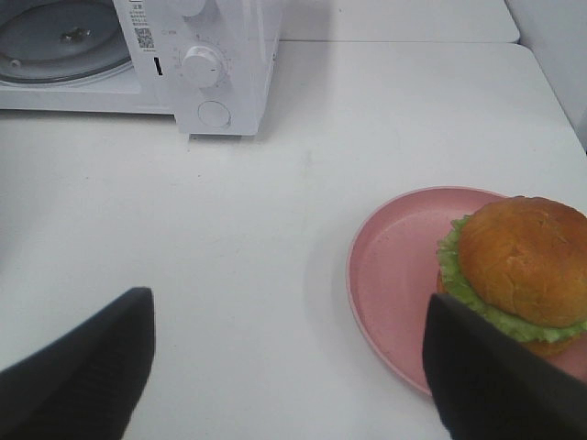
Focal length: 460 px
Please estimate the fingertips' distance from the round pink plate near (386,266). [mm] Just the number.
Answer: 288
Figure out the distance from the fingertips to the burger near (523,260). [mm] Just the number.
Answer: 195
